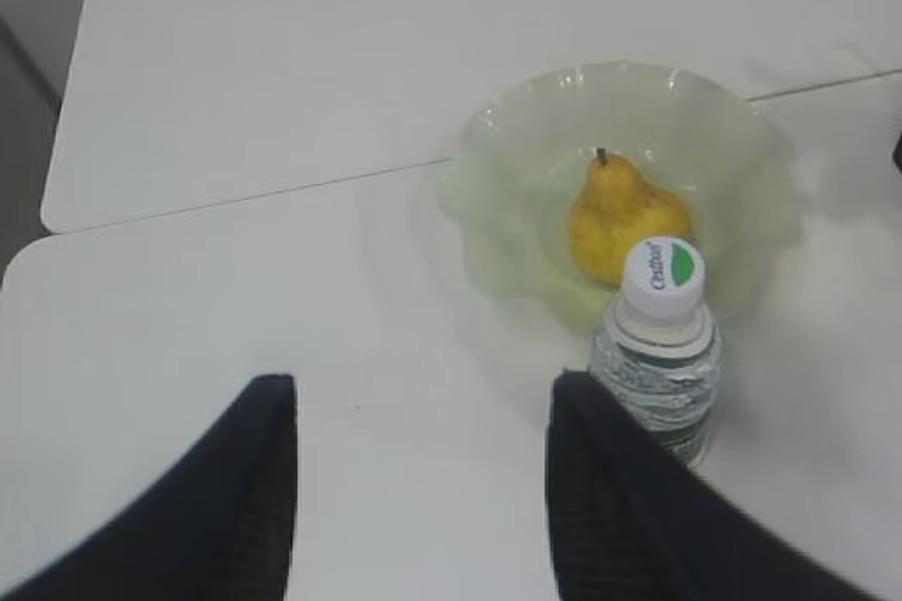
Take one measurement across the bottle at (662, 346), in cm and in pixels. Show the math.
Real span ≈ 5.4 cm
Opposite edges: (595, 332), (718, 358)
Span in pixels = √((718 - 595)² + (358 - 332)²) = 126 px
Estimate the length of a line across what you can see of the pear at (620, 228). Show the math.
Real span ≈ 6.6 cm
Opposite edges: (588, 272), (653, 184)
Span in pixels = √((653 - 588)² + (272 - 184)²) = 109 px
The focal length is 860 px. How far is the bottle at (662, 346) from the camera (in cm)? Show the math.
Depth = focal length × real span / span in pixels = 860 × 5.4 / 126 = 36.9 cm
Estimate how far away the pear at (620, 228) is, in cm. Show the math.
Depth = focal length × real span / span in pixels = 860 × 6.6 / 109 = 52.1 cm
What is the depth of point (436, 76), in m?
0.71
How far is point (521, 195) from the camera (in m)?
0.60
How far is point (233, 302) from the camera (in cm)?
60.2
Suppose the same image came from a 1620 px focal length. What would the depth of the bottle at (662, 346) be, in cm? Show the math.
Depth = focal length × real span / span in pixels = 1620 × 5.4 / 126 = 69.4 cm
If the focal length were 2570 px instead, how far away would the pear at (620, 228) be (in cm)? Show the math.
Depth = focal length × real span / span in pixels = 2570 × 6.6 / 109 = 155.6 cm
